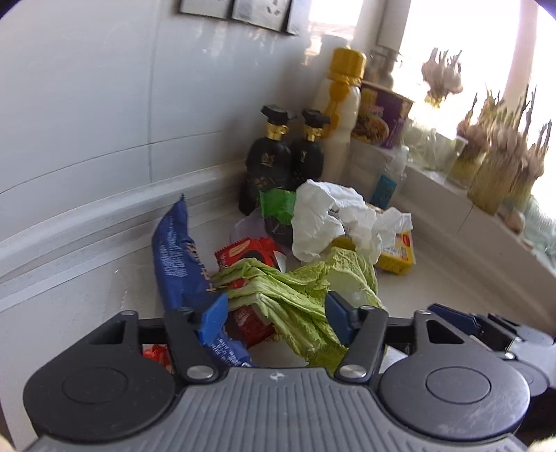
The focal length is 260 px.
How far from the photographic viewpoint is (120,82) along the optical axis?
6.94 inches

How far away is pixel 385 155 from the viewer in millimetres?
374

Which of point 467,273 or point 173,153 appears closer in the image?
point 173,153

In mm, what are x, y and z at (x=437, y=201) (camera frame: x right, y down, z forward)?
(246, -50, 348)

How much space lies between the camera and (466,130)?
317 mm

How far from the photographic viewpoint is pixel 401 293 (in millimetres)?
295

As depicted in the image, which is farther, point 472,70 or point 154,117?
point 472,70

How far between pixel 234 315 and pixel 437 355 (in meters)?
0.163

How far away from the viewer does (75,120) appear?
6.41 inches

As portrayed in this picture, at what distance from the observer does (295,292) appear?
0.644ft

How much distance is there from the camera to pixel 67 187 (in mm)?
189

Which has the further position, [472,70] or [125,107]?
[472,70]

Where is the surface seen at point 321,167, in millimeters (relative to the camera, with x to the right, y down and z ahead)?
(57, -91, 348)

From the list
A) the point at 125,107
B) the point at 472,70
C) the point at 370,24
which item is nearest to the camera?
the point at 125,107

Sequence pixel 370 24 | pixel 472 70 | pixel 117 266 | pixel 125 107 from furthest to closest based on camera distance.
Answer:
1. pixel 370 24
2. pixel 472 70
3. pixel 117 266
4. pixel 125 107

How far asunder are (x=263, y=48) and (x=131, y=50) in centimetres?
16.8

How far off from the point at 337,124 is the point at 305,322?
269 mm

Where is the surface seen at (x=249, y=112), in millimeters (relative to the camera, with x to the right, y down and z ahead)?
(-41, -161, 316)

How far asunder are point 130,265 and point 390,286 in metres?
0.306

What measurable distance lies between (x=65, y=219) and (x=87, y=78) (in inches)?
5.53

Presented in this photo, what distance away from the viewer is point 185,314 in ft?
0.287

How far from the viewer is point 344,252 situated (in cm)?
23.1

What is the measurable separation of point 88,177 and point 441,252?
48.5 cm
